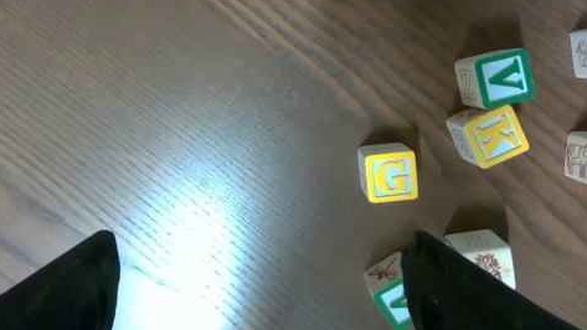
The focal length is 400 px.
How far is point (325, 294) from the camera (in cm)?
28.6
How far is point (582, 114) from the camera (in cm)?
26.0
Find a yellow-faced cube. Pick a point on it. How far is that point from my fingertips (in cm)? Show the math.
Where the fingertips would meet: at (253, 255), depth ≈ 9.5 cm
Yellow-faced cube: at (387, 163), depth ≈ 24.4 cm
Forward = object depth − fingertip depth = 24.4 − 9.5 = 14.9 cm
Right of the fingertips ≈ 8.0 cm
Down from the fingertips ≈ -0.3 cm
Total distance = √(forward² + right² + down²) = √(14.9² + 8.0² + (-0.3)²) = 16.9 cm
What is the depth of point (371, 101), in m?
0.270
